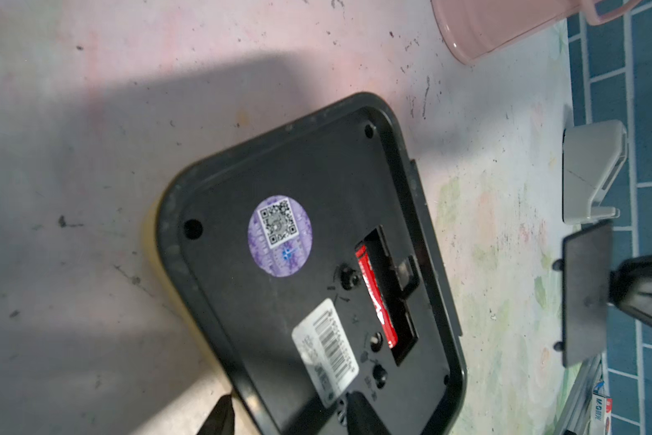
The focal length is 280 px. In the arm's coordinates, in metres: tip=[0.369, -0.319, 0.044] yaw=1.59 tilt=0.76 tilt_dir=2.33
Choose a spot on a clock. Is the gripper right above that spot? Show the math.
Clock: at (290, 157)
Where the gripper would land: (293, 393)
Error right in the image ≈ -0.003 m
Error up in the image ≈ 0.074 m
Image right, in the arm's axes = (cos(yaw), sin(yaw)) = (cos(1.59), sin(1.59)) = (-0.019, 1.000)
Image up, in the arm's axes = (-sin(yaw), cos(yaw)) = (-1.000, -0.019)
Move = error right × image right + error up × image up = -0.003 × (-0.019, 1.000) + 0.074 × (-1.000, -0.019) = (-0.074, -0.004) m
Goal = tip + move = (0.369, -0.319) + (-0.074, -0.004) = (0.295, -0.323) m
Distance to move = √((-0.074)² + (-0.004)²) = 0.074 m
Lined up (within 0.02 m)? 0.074 ≥ 0.02, so no
